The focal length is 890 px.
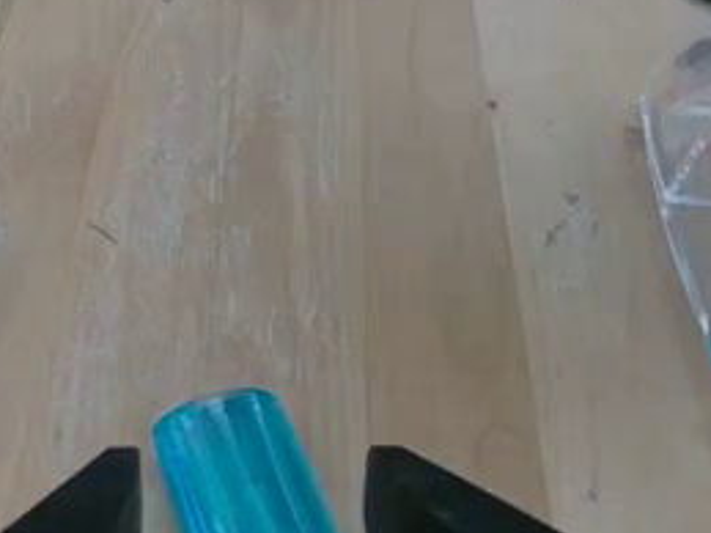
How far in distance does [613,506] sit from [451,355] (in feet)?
0.191

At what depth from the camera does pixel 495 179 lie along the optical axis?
0.320m

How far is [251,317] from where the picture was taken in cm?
26.4

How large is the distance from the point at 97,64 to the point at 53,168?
0.187 feet

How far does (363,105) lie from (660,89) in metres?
0.114

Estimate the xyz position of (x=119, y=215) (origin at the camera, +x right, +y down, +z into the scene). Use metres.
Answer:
(-0.076, -0.017, 0.280)

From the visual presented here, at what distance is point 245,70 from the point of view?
33.8 centimetres

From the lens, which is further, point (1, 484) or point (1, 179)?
point (1, 179)

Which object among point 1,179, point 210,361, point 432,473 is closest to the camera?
point 432,473

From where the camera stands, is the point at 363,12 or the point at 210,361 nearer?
the point at 210,361

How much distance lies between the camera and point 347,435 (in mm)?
244

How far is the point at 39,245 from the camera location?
10.51 inches

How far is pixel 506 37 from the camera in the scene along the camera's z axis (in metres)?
0.373

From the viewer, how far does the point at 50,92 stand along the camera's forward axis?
0.313 metres

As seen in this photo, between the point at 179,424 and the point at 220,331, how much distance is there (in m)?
0.045

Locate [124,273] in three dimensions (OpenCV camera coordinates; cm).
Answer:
(-7.1, 0.2, 26.6)

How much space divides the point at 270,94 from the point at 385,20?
6.7cm

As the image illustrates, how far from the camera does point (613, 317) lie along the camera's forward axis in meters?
0.288

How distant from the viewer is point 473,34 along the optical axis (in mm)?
372

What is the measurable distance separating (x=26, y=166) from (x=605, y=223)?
193 mm

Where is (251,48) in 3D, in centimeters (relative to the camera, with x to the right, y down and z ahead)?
(-4.1, -8.4, 34.7)

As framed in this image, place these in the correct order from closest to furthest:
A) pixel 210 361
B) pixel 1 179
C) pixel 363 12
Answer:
pixel 210 361 < pixel 1 179 < pixel 363 12

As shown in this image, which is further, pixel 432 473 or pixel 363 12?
pixel 363 12
